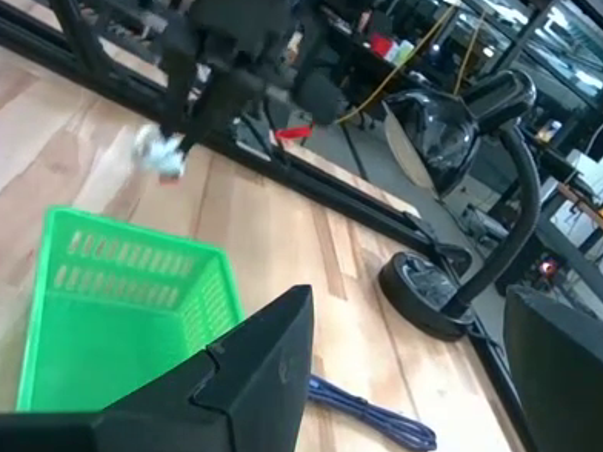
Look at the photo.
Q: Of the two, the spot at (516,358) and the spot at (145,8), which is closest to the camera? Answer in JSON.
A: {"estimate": "spot at (516,358)"}
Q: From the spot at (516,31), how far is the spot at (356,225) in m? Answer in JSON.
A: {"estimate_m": 4.047}
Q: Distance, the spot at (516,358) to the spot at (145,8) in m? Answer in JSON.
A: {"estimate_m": 0.345}
